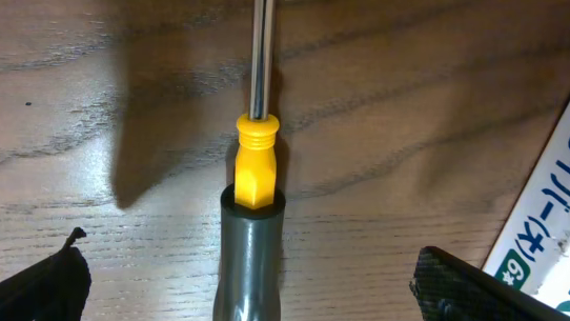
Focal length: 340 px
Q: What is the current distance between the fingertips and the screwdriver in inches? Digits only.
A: 0.8
